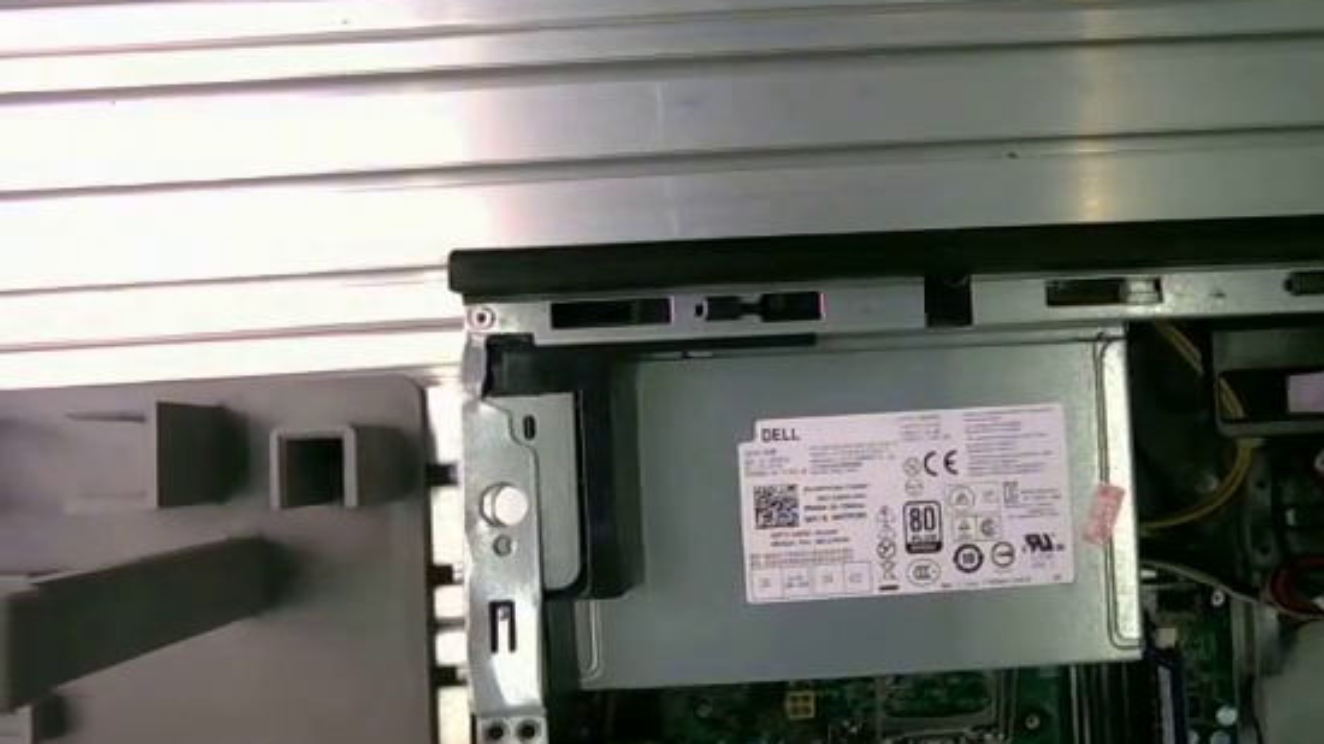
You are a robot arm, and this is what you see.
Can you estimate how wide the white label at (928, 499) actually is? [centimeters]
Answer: 4.2 cm
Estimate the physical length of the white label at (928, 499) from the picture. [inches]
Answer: 3.0 in
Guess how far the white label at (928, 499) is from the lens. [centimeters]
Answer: 22.4 cm
